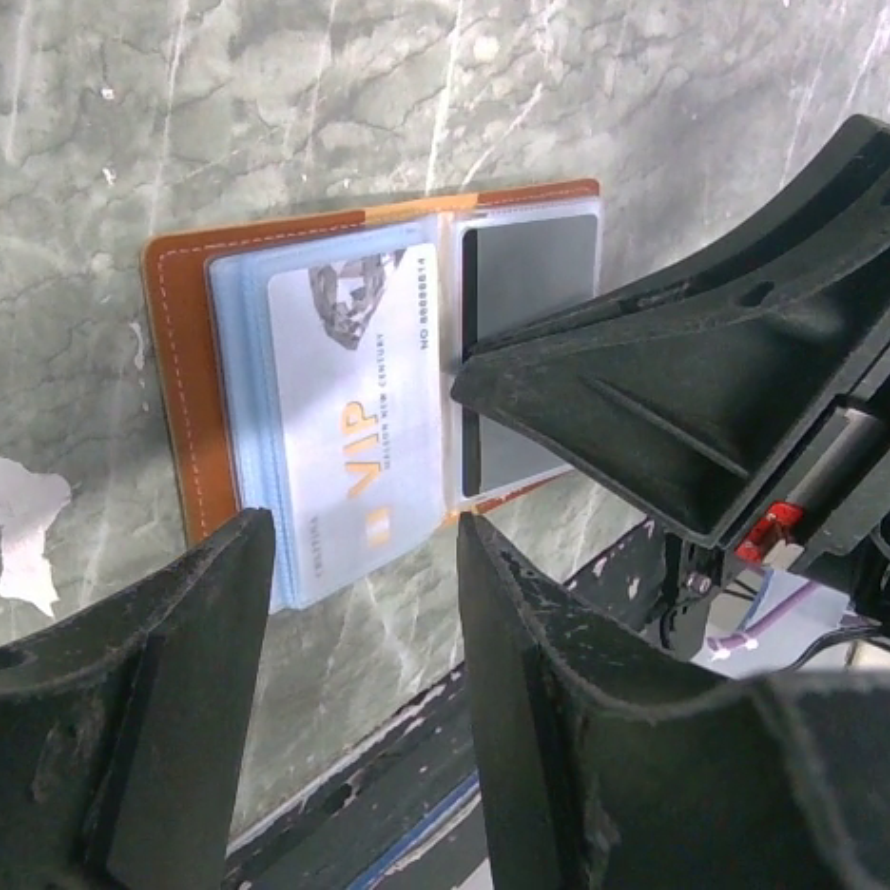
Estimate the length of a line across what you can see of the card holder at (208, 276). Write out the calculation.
Real span: about 9.6 cm
Opposite edges: (367, 209), (413, 544)
Span in pixels = sqrt((413 - 367)^2 + (544 - 209)^2) = 338 px
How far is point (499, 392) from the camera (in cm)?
20.6
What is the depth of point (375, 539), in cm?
21.1
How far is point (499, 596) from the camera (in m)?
0.099
